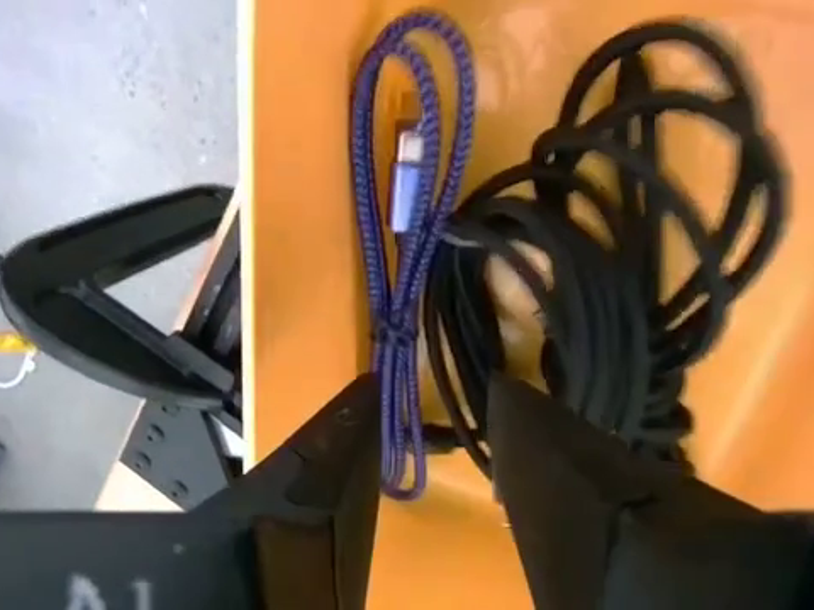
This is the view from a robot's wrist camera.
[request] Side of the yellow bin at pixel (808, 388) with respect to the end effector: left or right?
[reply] right
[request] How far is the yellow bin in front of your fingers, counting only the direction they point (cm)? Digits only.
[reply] 3.6
